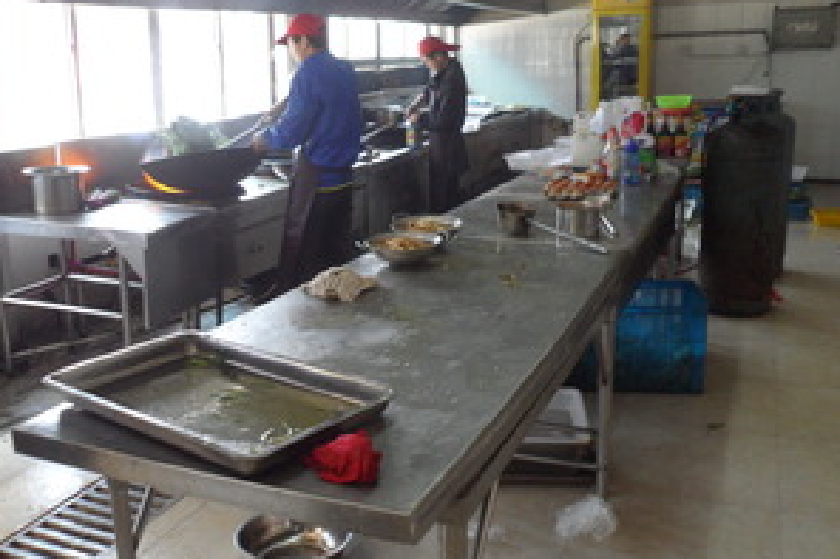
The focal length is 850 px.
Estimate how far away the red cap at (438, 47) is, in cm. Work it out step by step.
Endpoints: (418, 51), (458, 47)
Real size ≈ 28.9 cm
Apparent size = √((458 - 418)² + (51 - 47)²) = 40 px
Depth = focal length × real size / apparent size = 850 × 28.9 / 40 = 614.1 cm
